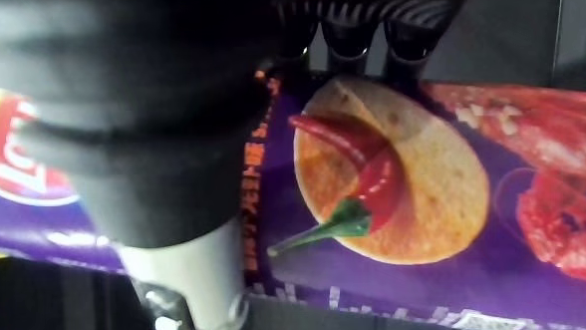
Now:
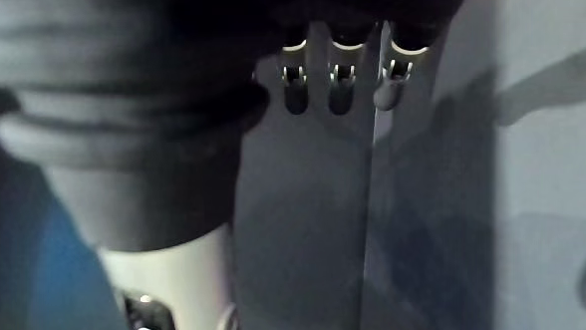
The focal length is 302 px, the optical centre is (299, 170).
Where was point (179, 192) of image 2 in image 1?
on the gripper
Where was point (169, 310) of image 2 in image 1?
on the gripper
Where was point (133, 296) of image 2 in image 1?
on the gripper
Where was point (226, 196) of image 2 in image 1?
on the gripper
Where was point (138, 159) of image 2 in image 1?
on the gripper
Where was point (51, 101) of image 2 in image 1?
on the gripper
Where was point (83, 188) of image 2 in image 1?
on the gripper
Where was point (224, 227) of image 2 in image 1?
on the gripper
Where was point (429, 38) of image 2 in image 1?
on the gripper
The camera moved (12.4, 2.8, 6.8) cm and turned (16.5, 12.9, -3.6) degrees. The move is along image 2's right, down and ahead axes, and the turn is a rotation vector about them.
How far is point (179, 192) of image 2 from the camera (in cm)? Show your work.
In image 1: it moves with the camera, so can't triangulate
Depth by eye ≈ 5.5 cm
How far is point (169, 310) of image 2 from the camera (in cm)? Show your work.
In image 1: it moves with the camera, so can't triangulate
Depth by eye ≈ 6.8 cm
